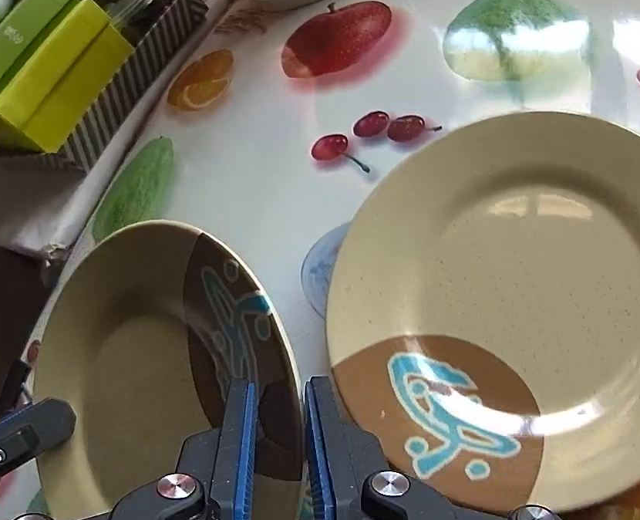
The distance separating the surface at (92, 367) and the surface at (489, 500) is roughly 15.8 centimeters.
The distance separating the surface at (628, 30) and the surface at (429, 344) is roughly 19.9 centimeters.
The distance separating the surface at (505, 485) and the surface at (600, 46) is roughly 21.0 centimeters.
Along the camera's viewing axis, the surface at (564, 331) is 14.2 centimeters out.
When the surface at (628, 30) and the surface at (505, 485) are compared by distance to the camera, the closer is the surface at (505, 485).
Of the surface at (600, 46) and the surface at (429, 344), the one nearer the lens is the surface at (429, 344).
